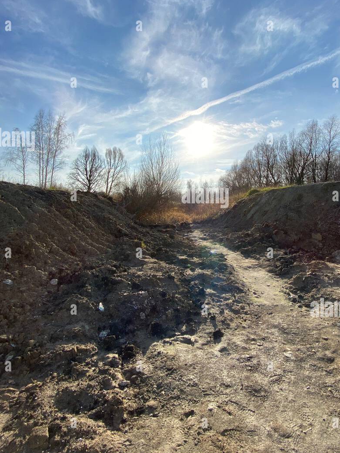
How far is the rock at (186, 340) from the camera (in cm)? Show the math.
Edge pixels: (175, 336), (195, 342)
Physical size ≈ 31.1 cm
Apparent size = √((195 - 175)² + (342 - 336)²) = 21 px
Focal length ≈ 270 px
Distance from the camera = focal length × physical size / apparent size = 270 × 31.1 / 21 = 399.9 cm
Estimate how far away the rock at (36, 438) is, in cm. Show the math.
Edge pixels: (38, 426), (38, 448)
Physical size ≈ 19.5 cm
Apparent size = 448 - 426 = 22 px
Distance from the camera = focal length × physical size / apparent size = 270 × 19.5 / 22 = 239.3 cm
